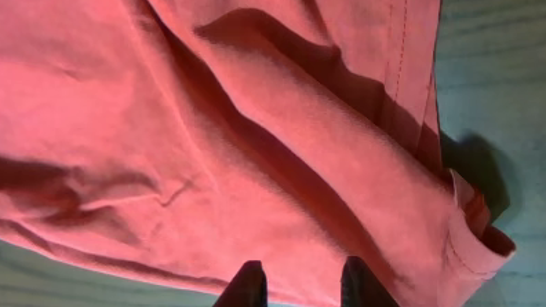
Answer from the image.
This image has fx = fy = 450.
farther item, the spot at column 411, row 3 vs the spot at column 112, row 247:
spot at column 112, row 247
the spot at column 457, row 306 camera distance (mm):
201
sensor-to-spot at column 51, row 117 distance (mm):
239
